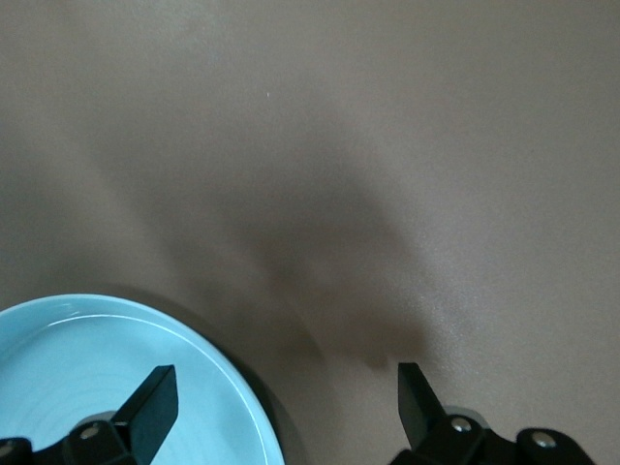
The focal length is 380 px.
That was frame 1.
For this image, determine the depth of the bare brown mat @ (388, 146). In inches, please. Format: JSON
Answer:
{"estimate_in": 6.7}
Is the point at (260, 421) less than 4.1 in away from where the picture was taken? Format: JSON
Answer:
{"estimate": false}
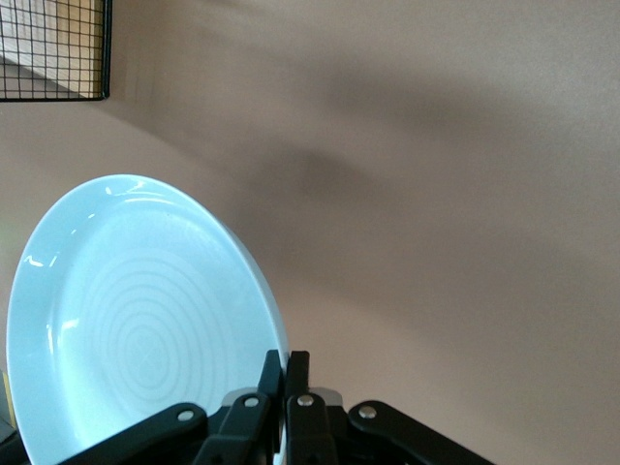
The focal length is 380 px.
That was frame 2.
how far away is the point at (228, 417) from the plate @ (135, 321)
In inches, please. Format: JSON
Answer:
{"estimate_in": 4.0}
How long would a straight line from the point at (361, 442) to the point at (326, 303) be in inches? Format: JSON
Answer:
{"estimate_in": 12.5}
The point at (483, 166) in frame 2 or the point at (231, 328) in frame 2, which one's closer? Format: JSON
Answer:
{"estimate": "point at (231, 328) in frame 2"}
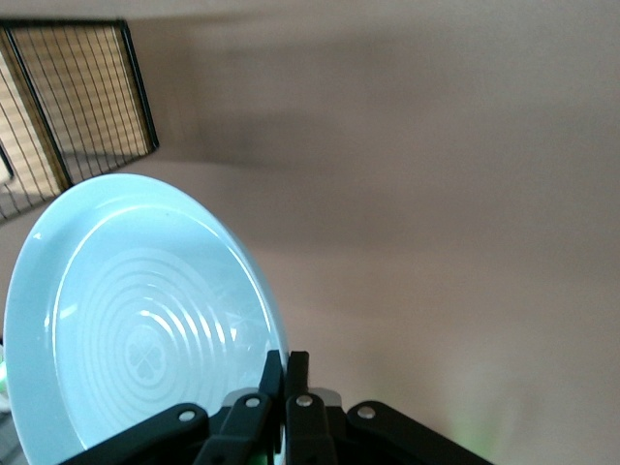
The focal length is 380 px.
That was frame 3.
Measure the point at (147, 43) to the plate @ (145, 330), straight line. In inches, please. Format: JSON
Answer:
{"estimate_in": 15.5}
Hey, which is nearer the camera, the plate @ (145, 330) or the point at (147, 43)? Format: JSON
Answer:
{"estimate": "plate @ (145, 330)"}
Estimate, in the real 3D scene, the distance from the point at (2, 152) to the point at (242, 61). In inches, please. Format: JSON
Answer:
{"estimate_in": 9.8}
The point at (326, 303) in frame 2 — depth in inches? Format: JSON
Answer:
{"estimate_in": 16.6}
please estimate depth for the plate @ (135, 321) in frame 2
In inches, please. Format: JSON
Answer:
{"estimate_in": 7.4}
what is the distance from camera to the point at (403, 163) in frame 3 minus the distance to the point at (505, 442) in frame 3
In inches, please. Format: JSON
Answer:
{"estimate_in": -6.4}
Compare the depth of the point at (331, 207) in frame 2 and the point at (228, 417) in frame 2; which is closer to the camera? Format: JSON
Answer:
{"estimate": "point at (228, 417) in frame 2"}
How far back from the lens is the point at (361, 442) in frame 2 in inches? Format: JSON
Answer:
{"estimate_in": 4.1}
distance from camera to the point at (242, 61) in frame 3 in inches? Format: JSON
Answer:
{"estimate_in": 16.4}
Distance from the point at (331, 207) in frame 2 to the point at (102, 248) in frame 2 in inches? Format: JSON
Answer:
{"estimate_in": 9.1}
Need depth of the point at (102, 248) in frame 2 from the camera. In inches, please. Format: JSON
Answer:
{"estimate_in": 7.6}
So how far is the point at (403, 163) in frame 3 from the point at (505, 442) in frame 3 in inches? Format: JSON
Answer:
{"estimate_in": 18.8}
